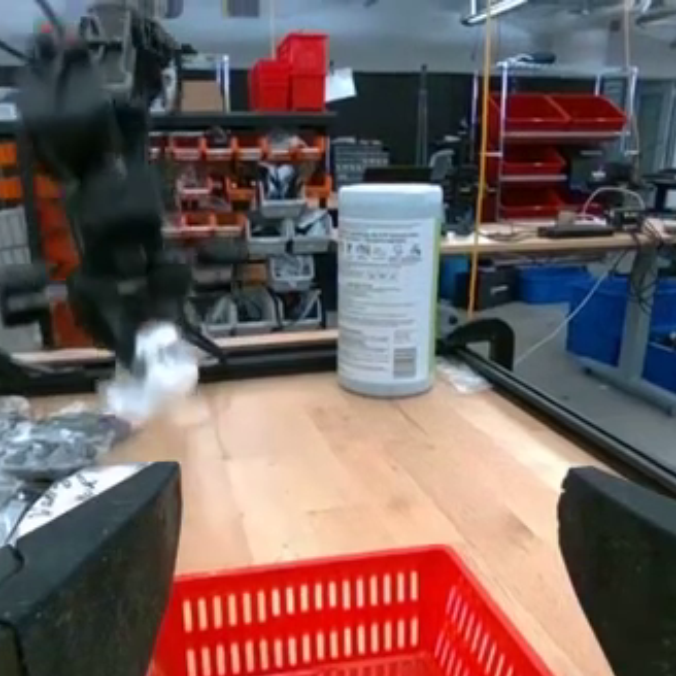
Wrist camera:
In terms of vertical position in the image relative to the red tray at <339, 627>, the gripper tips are further up.
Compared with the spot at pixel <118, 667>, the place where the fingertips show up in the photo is higher.
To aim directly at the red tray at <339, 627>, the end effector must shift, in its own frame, down.
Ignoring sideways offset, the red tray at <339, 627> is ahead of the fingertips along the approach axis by 16.5 centimetres.
